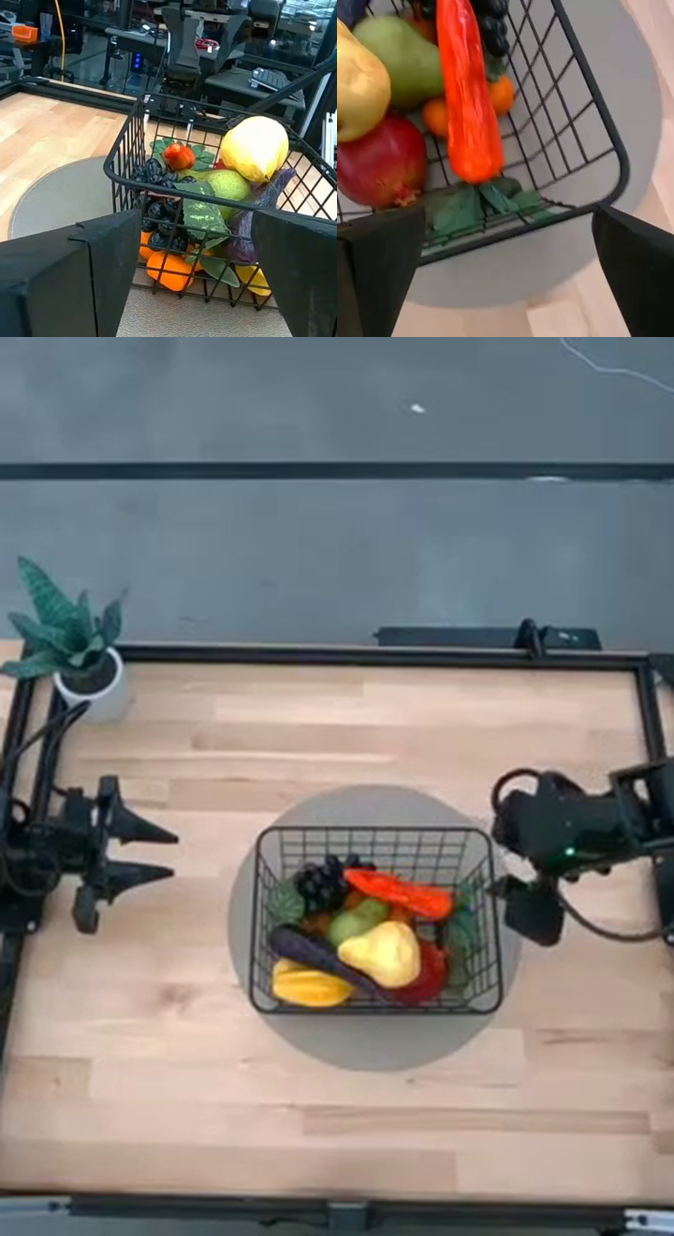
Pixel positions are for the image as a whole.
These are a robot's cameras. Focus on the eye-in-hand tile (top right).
For alignment with the orange carrot near (466, 93), how should the TCP move across and up or down in its own frame? 1.6 centimetres left, 3.0 centimetres up.
whats the distance to the red apple near (377, 160) from the gripper fingers Approximately 14.9 centimetres.
Relative to the gripper's current aim, how far over and up or down is the green pear near (400, 56)? 6.7 centimetres left, 5.5 centimetres up.
Report the depth value at the green pear near (400, 56). Approximately 23.1 centimetres.
How far forward is the orange carrot near (466, 93), measured from the fingertips along where the gripper points? Approximately 12.7 centimetres.
